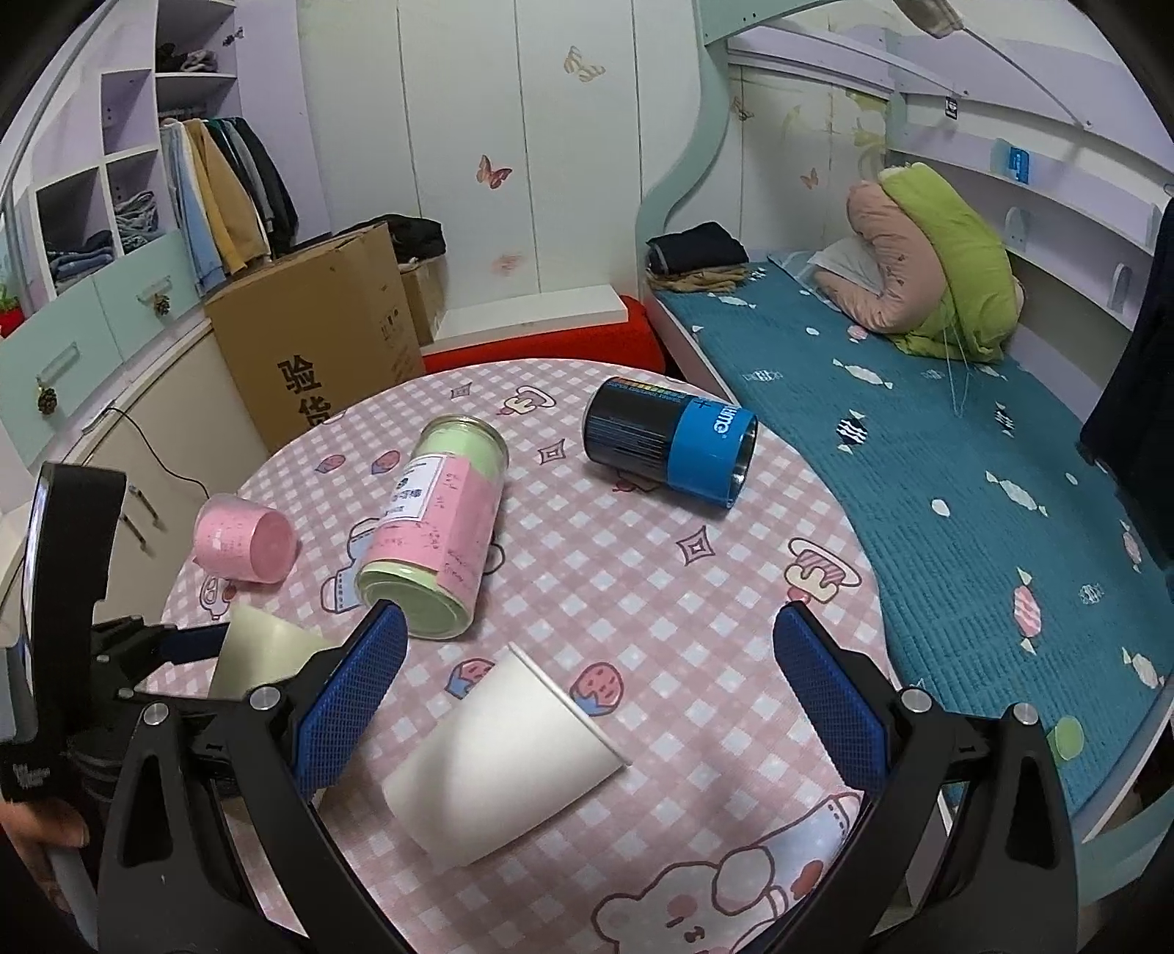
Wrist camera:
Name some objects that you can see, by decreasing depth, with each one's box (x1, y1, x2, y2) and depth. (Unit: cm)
1. white flat box: [421, 285, 627, 355]; 146.1 cm
2. red fabric item: [423, 296, 666, 374]; 141.0 cm
3. folded black clothing: [648, 222, 748, 275]; 133.1 cm
4. cardboard box: [399, 258, 445, 346]; 128.6 cm
5. folded black clothing: [344, 214, 446, 263]; 120.8 cm
6. cardboard box: [204, 226, 424, 452]; 88.4 cm
7. black and blue can: [583, 377, 758, 508]; 27.3 cm
8. pink cup: [194, 494, 297, 584]; 25.0 cm
9. pink and green can: [357, 415, 508, 640]; 21.6 cm
10. white paper cup: [382, 644, 631, 865]; 14.2 cm

